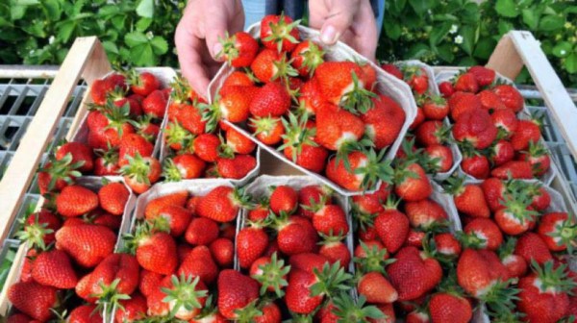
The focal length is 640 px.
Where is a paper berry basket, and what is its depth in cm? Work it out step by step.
Position in the image: (332, 54)
Endpoints: (209, 85), (414, 110)
Size in the image = sqrt((414 - 209)**2 + (110 - 85)**2) = 207 px
Actual size ~ 16.4 cm
Distance from the camera = focal length * actual size / size in the image = 640 * 16.4 / 207 = 50.7 cm
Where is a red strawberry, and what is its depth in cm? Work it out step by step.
Position in the image: (86, 243)
Endpoints: (56, 240), (113, 245)
Size in the image = sqrt((113 - 56)**2 + (245 - 240)**2) = 57 px
Actual size ~ 4.7 cm
Distance from the camera = focal length * actual size / size in the image = 640 * 4.7 / 57 = 52.8 cm
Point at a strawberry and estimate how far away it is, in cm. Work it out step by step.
Position in the image: (313, 287)
Endpoints: (286, 302), (343, 271)
Size in the image = sqrt((343 - 286)**2 + (302 - 271)**2) = 65 px
Actual size ~ 4.8 cm
Distance from the camera = focal length * actual size / size in the image = 640 * 4.8 / 65 = 47.3 cm
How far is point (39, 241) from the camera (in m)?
0.520
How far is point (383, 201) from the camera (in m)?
0.544
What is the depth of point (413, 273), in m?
0.497
